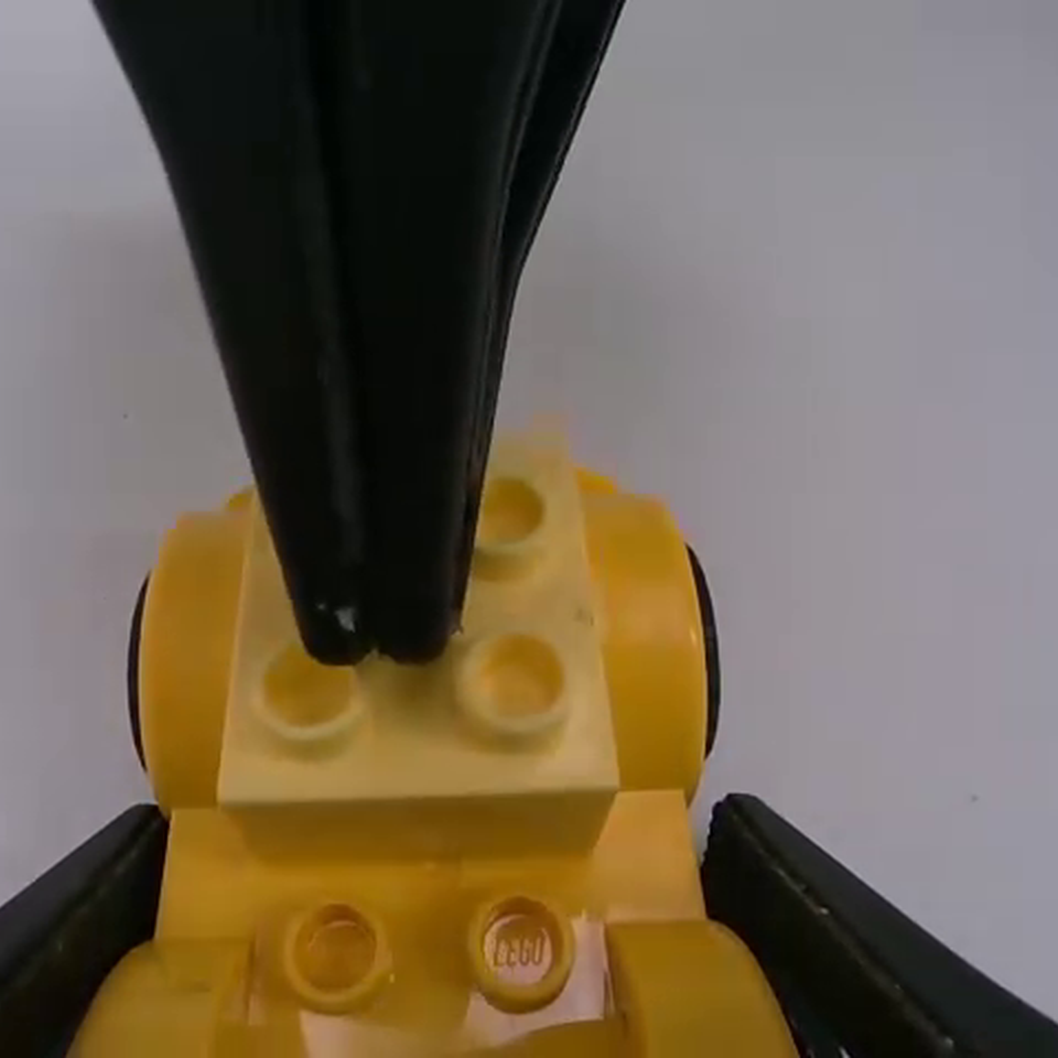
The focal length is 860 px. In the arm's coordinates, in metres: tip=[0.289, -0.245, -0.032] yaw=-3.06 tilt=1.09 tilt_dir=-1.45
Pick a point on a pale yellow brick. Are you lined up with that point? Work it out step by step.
Pale yellow brick: at (424, 739)
Where the gripper would land if it went straight down: (446, 849)
Error right in the picture ≈ 0.000 m
Error up in the picture ≈ 0.001 m
Picture right, in the arm's axes = (cos(yaw), sin(yaw)) = (cos(-3.06), sin(-3.06)) = (-0.997, -0.082)
Picture up, in the arm's axes = (-sin(yaw), cos(yaw)) = (0.082, -0.997)
Move = error right × picture right + error up × picture up = 0.000 × (-0.997, -0.082) + 0.001 × (0.082, -0.997) = (0.000, -0.001) m
New position = tip + move = (0.289, -0.245) + (0.000, -0.001) = (0.289, -0.246) m
Length of the move = √(0.000² + (-0.001)²) = 0.001 m
Lined up (within 0.02 m)? 0.001 < 0.02, so yes
